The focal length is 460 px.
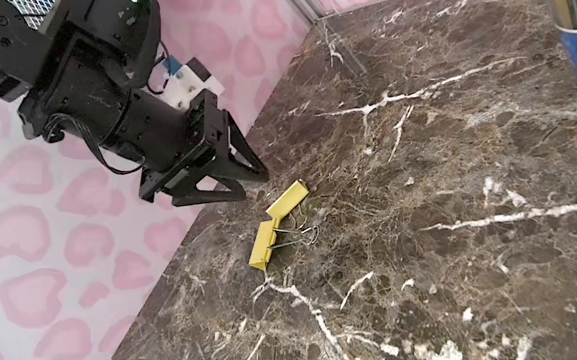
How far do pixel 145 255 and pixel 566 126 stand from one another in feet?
1.964

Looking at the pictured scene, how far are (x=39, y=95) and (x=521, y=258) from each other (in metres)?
0.367

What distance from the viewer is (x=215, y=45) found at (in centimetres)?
75.7

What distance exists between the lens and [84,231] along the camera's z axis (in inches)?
26.98

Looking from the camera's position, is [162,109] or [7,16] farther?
[162,109]

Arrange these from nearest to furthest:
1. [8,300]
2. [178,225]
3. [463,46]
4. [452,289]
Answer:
1. [452,289]
2. [463,46]
3. [8,300]
4. [178,225]

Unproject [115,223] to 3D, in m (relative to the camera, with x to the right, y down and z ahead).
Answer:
(-0.240, 0.058, 0.705)

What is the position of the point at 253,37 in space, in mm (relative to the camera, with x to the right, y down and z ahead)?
(-53, -226, 794)

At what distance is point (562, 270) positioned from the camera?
283mm

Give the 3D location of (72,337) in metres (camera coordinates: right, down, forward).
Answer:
(-0.287, 0.200, 0.685)

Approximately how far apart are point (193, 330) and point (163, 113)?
26.0cm

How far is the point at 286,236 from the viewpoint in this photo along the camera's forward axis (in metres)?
0.526

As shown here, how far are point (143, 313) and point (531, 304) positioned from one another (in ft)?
1.727

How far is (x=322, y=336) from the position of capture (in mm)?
408

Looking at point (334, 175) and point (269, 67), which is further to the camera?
point (269, 67)

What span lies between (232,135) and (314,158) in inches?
6.22

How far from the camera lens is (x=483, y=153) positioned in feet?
1.260

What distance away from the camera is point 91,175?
68.7 centimetres

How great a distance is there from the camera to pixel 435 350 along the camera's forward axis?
322 mm

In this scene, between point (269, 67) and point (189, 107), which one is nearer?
point (189, 107)

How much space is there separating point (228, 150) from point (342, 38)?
0.342m

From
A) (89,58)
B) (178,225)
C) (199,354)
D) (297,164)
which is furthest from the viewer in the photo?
(178,225)

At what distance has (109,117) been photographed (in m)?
0.385
